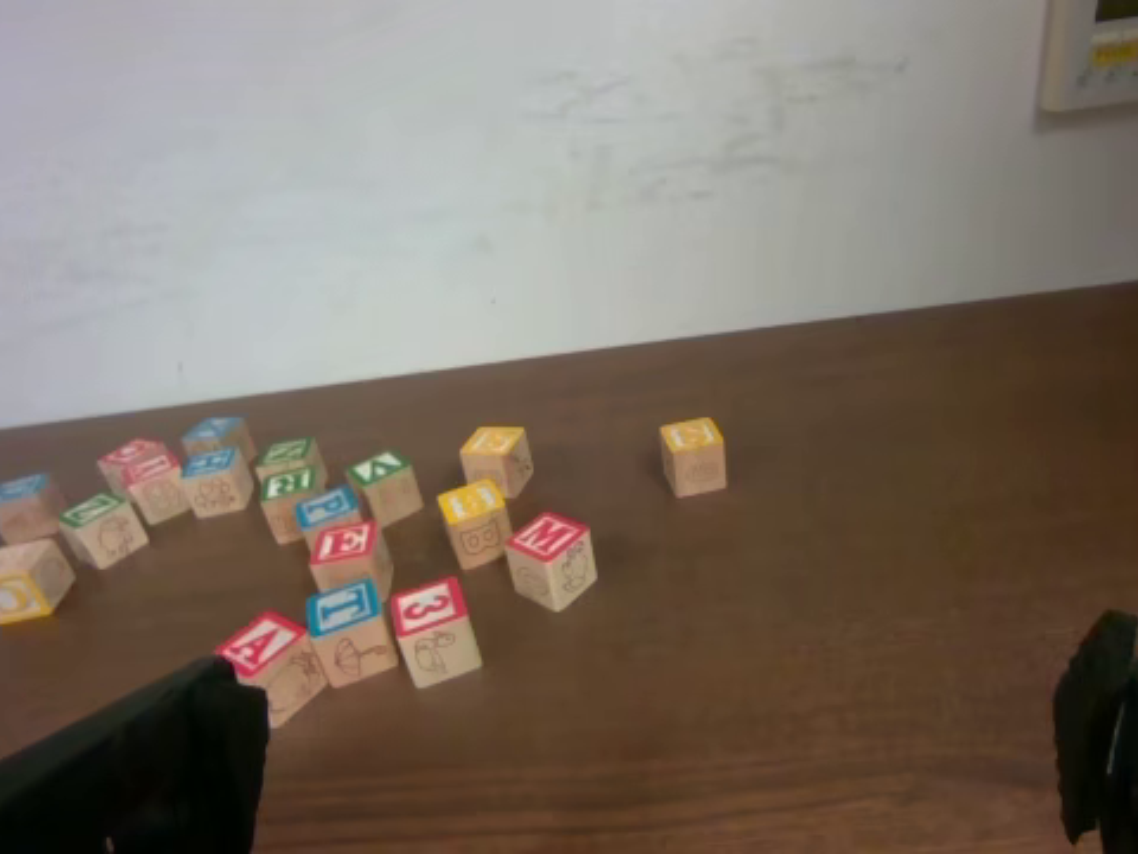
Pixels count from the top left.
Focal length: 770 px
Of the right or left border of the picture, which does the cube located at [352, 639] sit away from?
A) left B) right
B

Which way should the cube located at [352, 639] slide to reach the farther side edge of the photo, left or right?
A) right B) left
A

